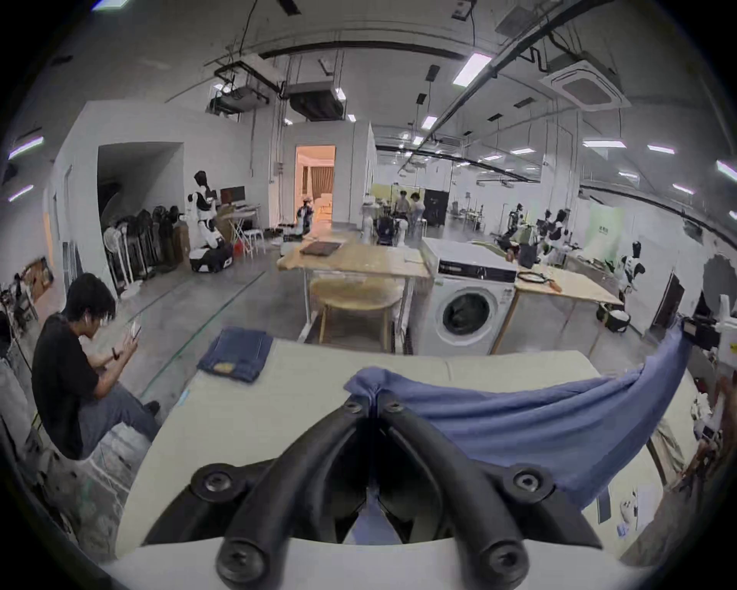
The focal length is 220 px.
**Determine the distance from point (285, 148) to point (542, 330). In feet, please.**
23.0 feet

**Is point (232, 330) nearer than 1 foot to the camera or not? Write 1 for yes and 0 for no.**
0

**If I'm looking through this camera, how far away is point (489, 334), in feet?**
4.9 feet

**Please give distance of point (232, 330) from point (391, 299). In feet, please.**
3.7 feet

**how far apart point (208, 308) and point (220, 401)
In feet, please.**
6.4 feet

**In this picture, how far from the camera is point (208, 308), in feet?**
6.7 feet

